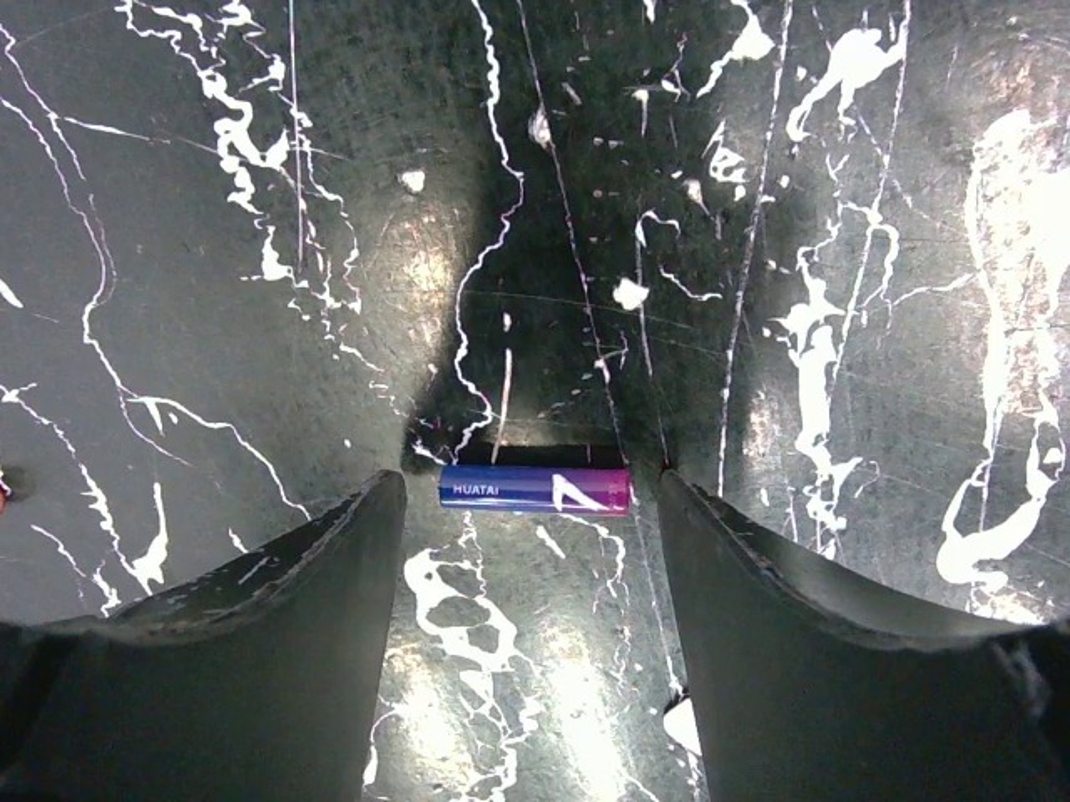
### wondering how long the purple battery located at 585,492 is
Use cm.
4.3 centimeters.

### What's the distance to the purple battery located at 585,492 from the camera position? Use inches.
5.7 inches.

